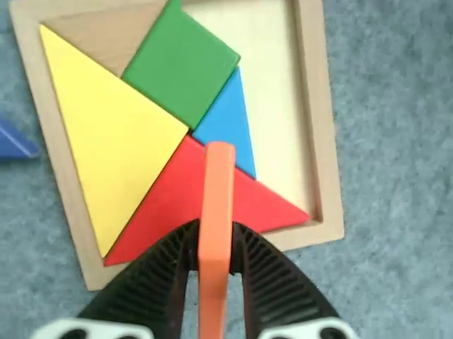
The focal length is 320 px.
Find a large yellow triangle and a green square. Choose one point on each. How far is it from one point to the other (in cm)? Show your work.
Large yellow triangle: pixel (123, 137), depth: about 13.1 cm
Green square: pixel (181, 66), depth: about 12.8 cm
Offset in the image plane: about 3.7 cm
Depth offset = 13.1 - 12.8 = 0.3 cm
Distance = sqrt(offset in the image plane^2 + depth offset^2) = sqrt(3.7^2 + 0.3^2) = 3.7 cm
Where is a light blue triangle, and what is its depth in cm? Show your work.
Position in the image: (224, 123)
Edge pixels: (194, 130), (247, 122)
Size in pixels = sqrt((247 - 194)^2 + (130 - 122)^2) = 54 px
True size: about 2.3 cm
Depth = focal length * true size / size in pixels = 320 * 2.3 / 54 = 13.6 cm
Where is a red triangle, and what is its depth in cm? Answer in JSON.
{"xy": [172, 204], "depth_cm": 13.8}
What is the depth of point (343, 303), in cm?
16.5
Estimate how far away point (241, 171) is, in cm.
13.9
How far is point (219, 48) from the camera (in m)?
0.128
